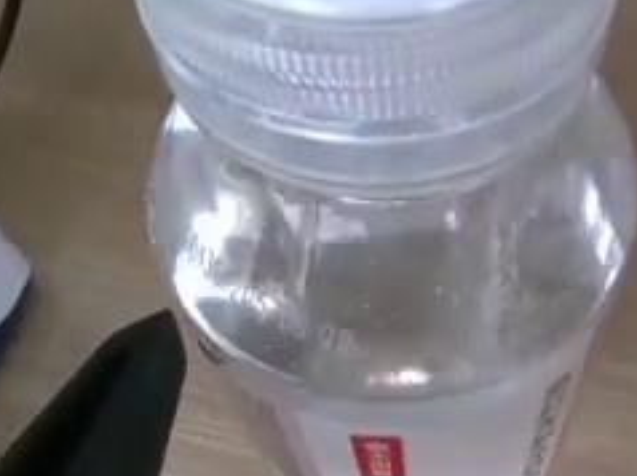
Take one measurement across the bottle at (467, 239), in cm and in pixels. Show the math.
Real size: about 5.5 cm
Endpoints: (161, 254), (635, 232)
Size in the image = sqrt((635 - 161)^2 + (254 - 232)^2) = 475 px
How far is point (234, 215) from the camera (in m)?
0.09
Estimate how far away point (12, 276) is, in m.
0.25
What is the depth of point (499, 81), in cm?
7.2
